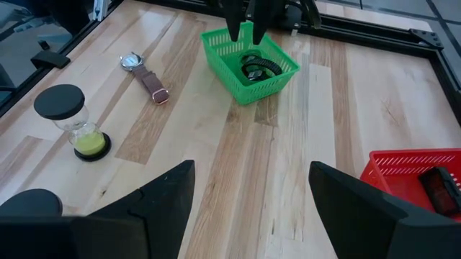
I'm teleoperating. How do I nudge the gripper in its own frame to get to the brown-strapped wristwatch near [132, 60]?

left: 19.1 centimeters / up: 2.5 centimeters / forward: 34.7 centimeters

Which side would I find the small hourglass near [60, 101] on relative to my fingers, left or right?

left

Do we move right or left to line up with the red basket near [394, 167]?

right

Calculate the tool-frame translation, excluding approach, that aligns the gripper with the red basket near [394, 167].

right: 21.6 centimeters / down: 10.6 centimeters

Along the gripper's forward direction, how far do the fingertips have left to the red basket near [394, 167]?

about 18.7 centimeters

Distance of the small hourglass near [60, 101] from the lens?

about 24.5 centimeters

